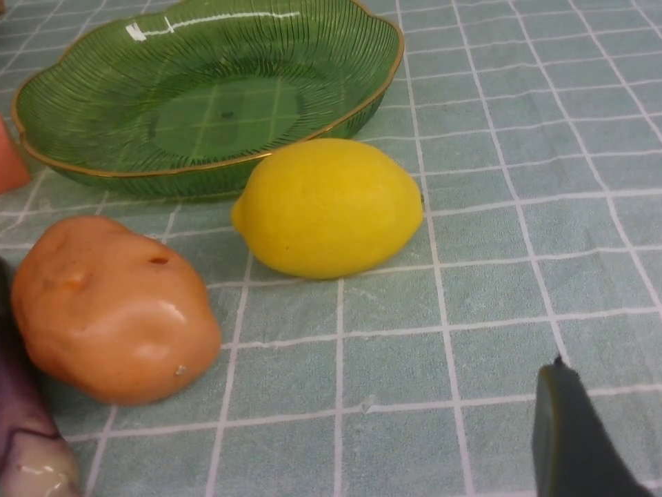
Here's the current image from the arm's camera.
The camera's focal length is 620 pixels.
Input: Measure how far the lemon at x=329, y=206 and the spot at pixel x=365, y=235 are from each other. Roughly is fine.
Output: Approximately 2 centimeters.
Input: Next, the distance between the spot at pixel x=625, y=252 and the spot at pixel x=384, y=218. Roughly is fine.
Output: Approximately 12 centimeters.
Input: Tell me the distance from the viewpoint to the lemon at x=329, y=206. Roughly is fine.
Output: Approximately 28 centimeters.
Input: What is the distance between the camera and the spot at pixel x=362, y=282? Roughly is fine.
Output: Approximately 31 centimeters.
Input: i need the depth for the spot at pixel x=384, y=218
Roughly is fine.
Output: Approximately 28 centimeters.
Input: Between the spot at pixel x=625, y=252 and the spot at pixel x=385, y=424, which is nearer the lens?
Output: The spot at pixel x=385, y=424.
